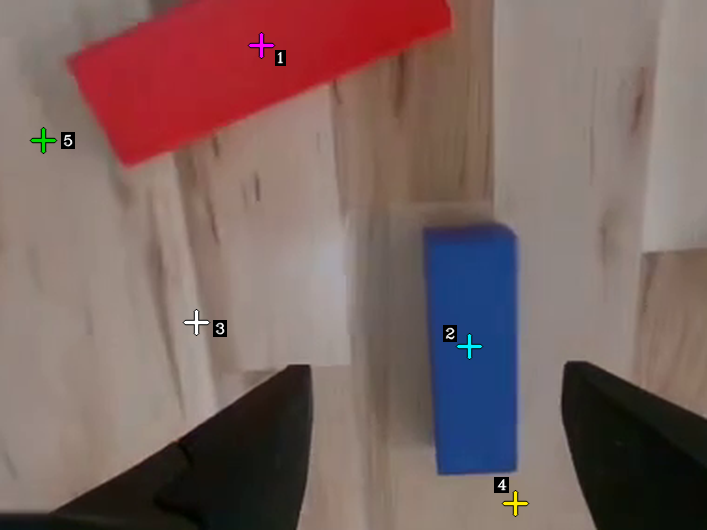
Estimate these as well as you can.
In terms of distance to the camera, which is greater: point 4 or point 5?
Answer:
point 4
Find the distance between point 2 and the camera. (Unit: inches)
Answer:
6.7 inches
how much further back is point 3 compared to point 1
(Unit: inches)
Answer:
1.5 inches
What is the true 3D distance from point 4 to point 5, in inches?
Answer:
7.3 inches
